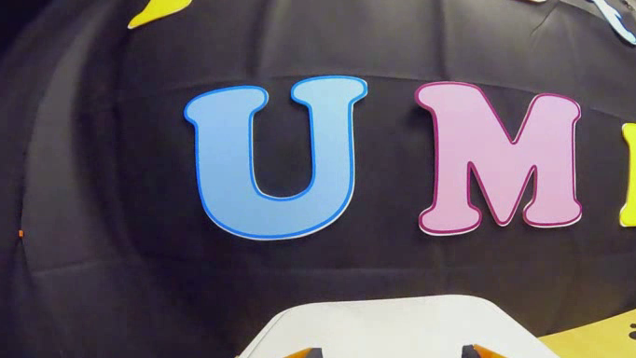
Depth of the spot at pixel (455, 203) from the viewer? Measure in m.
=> 0.479 m
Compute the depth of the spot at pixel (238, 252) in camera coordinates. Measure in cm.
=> 54.0 cm
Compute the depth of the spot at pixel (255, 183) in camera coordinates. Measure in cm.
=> 52.0 cm
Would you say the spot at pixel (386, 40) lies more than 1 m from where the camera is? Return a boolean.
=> false
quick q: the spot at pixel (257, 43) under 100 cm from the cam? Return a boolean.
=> true
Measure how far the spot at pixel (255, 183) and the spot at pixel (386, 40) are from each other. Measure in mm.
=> 372 mm
